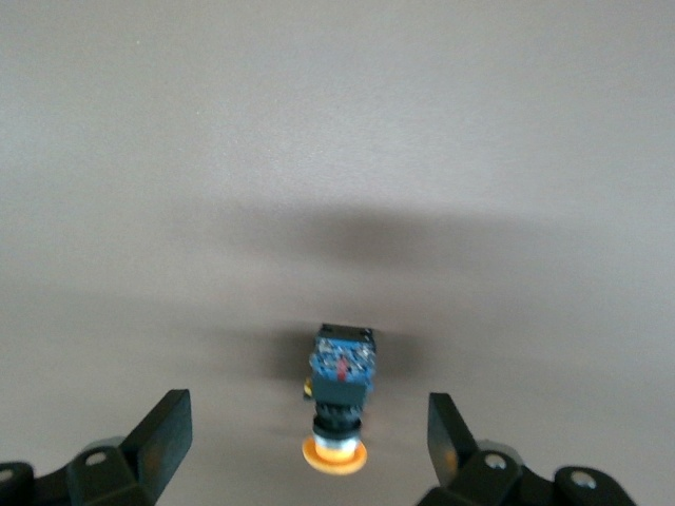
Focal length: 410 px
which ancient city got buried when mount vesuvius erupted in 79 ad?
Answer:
pompeii
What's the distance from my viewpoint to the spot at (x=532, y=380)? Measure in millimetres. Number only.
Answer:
246
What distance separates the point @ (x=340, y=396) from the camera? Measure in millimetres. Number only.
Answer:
223
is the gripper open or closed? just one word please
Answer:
open
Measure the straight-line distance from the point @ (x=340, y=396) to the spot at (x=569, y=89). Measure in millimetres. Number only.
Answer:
209
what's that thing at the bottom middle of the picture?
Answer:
a small blue and black object with an orange round end
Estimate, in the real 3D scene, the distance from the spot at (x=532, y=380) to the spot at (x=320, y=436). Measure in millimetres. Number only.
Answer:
132
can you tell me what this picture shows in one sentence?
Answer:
two black gripper fingers are on either side of a small blue, black and orange object, with a plain grey surface behind it.
